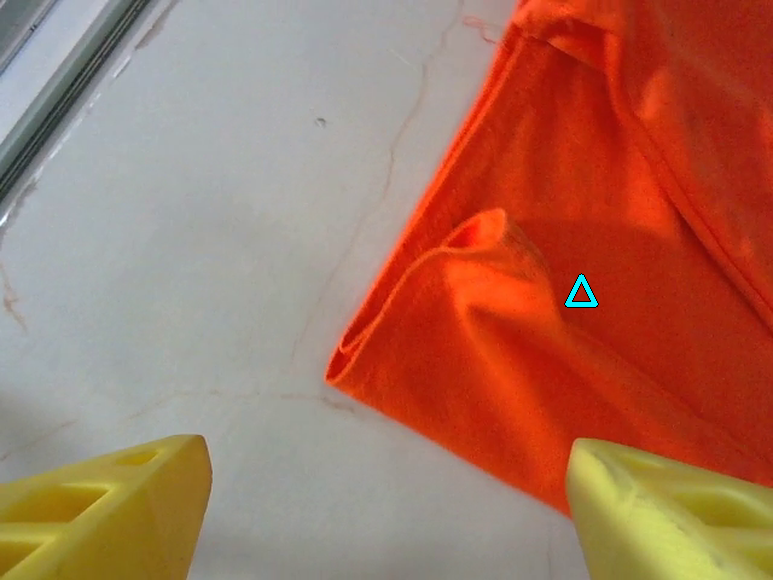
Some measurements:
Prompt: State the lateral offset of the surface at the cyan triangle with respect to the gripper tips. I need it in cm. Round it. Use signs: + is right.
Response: 8

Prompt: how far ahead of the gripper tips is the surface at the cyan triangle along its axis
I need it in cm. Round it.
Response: 11

